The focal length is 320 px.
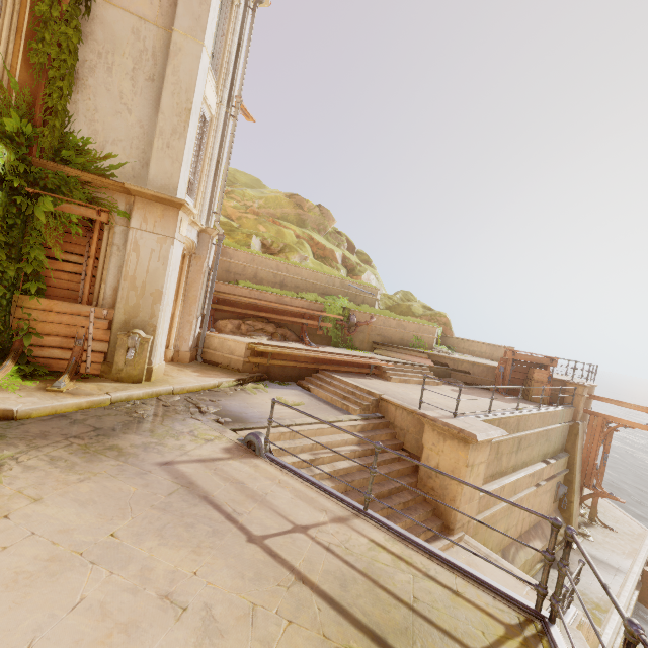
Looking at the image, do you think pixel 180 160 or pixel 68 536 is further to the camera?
pixel 180 160

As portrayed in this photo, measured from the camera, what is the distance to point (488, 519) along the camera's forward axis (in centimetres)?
978

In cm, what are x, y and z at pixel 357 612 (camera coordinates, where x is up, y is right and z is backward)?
(-265, 31, -298)

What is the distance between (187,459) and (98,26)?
9449mm

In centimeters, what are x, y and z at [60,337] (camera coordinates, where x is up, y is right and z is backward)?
(-31, -596, -732)

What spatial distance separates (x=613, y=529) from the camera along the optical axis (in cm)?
1628

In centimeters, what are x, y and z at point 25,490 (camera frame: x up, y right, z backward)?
(-191, -342, -372)

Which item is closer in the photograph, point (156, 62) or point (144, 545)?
point (144, 545)

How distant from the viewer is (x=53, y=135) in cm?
697

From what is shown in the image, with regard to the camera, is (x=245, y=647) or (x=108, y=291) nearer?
(x=245, y=647)

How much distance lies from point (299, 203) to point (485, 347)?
18842mm

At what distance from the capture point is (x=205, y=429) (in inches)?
247

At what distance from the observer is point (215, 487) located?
4469 mm

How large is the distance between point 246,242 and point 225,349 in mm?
8781

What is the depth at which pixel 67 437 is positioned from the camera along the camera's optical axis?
5.02 metres

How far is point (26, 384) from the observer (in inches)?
248

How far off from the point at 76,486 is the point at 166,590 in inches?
79.6

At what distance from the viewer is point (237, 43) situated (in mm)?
10562

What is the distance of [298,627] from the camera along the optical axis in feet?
8.95

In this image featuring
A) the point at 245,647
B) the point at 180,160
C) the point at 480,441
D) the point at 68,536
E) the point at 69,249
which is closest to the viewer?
the point at 245,647

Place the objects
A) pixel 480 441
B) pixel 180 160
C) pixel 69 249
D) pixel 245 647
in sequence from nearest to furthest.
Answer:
pixel 245 647 → pixel 480 441 → pixel 69 249 → pixel 180 160

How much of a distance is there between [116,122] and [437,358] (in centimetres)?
1500

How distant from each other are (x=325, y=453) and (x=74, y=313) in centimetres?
654
